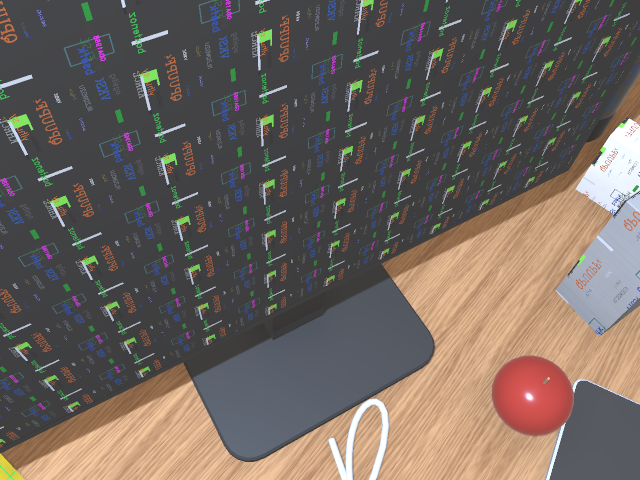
The depth at the spot at pixel column 255, row 406 is 58cm.
The depth at the spot at pixel column 556, row 399 is 54cm.
The depth at the spot at pixel column 534, row 168 is 59cm.
